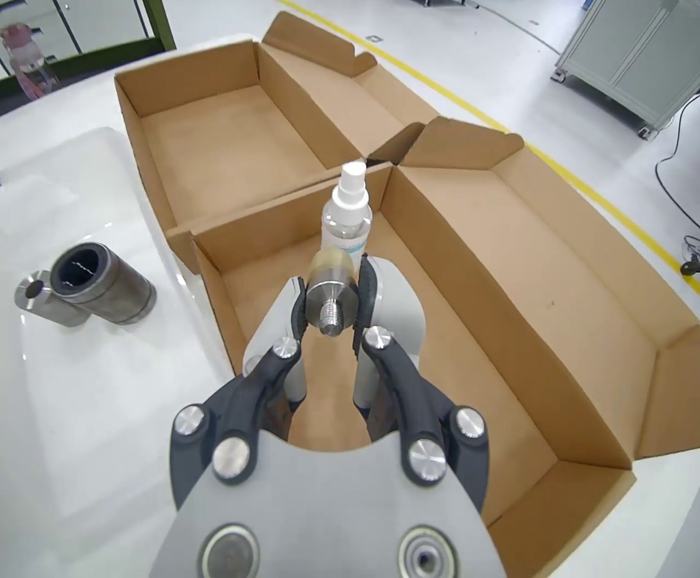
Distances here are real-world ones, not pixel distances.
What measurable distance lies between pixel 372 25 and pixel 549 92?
1.518 meters

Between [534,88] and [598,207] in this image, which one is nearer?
[598,207]

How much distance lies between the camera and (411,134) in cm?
26.5

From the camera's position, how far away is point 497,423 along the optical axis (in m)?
0.228

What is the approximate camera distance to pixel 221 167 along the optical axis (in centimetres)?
34.7

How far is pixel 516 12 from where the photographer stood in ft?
8.962

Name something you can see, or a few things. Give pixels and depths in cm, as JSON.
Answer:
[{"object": "spray bottle", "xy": [345, 215], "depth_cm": 18.6}, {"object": "threaded stud", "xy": [328, 296], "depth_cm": 11.5}, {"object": "hollow sleeve", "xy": [102, 284], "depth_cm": 19.8}]

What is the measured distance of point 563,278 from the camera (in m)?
0.266

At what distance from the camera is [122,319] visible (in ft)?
0.783

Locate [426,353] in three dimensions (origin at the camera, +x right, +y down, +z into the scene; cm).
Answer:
(8.2, 7.4, 25.3)

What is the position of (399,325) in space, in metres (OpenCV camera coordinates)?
(0.022, 0.018, 0.100)

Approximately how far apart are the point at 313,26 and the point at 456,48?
2361 millimetres

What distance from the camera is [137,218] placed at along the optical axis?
0.305 m

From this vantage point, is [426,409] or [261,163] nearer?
[426,409]

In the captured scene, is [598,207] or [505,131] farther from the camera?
[505,131]

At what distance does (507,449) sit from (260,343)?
9.86 inches

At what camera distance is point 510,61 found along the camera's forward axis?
201.0 centimetres

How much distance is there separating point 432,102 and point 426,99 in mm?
48
